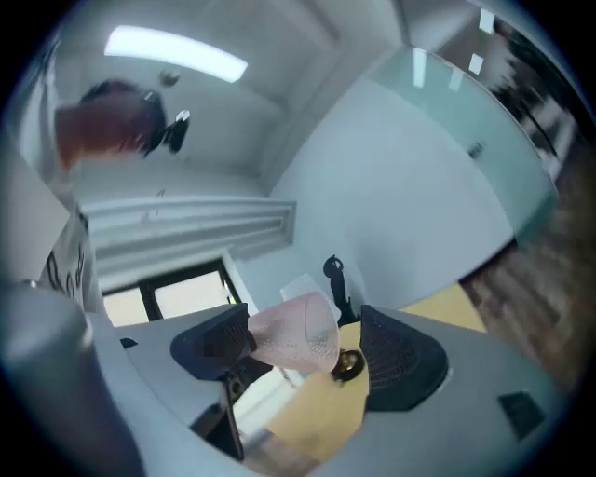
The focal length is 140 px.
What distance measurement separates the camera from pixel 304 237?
2020 mm

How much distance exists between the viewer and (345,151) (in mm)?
1406

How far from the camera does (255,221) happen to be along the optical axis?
1.857 meters

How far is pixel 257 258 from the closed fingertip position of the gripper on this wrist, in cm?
166.0

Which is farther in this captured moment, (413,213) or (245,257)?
(245,257)

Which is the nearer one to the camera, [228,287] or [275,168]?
[228,287]

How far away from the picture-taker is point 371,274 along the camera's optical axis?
1501 mm

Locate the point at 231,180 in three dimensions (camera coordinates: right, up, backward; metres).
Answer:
(-1.100, 0.940, -2.079)

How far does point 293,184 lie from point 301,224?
0.576 meters

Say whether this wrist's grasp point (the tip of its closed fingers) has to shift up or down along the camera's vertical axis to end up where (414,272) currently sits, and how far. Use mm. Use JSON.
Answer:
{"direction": "down", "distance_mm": 304}

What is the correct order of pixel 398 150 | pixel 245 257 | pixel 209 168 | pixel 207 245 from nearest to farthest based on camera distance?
pixel 398 150 < pixel 207 245 < pixel 245 257 < pixel 209 168

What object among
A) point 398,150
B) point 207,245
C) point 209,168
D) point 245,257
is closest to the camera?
point 398,150

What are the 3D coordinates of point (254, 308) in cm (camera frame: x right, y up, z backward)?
(-45.2, -72.7, -131.9)

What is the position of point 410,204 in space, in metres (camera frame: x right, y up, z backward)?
(1.071, 0.321, -1.132)

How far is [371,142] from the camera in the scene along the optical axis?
121.5cm

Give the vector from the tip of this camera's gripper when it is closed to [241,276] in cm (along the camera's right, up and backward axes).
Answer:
(-59.0, -34.8, -127.8)

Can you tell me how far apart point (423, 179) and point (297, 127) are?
177.1 centimetres

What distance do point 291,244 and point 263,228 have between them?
494 mm

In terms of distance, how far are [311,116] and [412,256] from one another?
2141 mm

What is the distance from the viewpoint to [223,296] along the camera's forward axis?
1535 mm

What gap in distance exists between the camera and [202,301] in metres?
1.345

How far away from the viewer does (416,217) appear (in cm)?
111.4

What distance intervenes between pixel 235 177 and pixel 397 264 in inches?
103.88

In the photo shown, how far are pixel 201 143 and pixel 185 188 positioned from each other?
724 mm

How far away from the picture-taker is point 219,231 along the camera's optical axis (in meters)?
1.510

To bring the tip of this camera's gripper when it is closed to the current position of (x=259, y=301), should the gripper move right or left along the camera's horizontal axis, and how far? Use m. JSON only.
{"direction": "left", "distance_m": 0.400}

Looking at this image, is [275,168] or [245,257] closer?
[245,257]
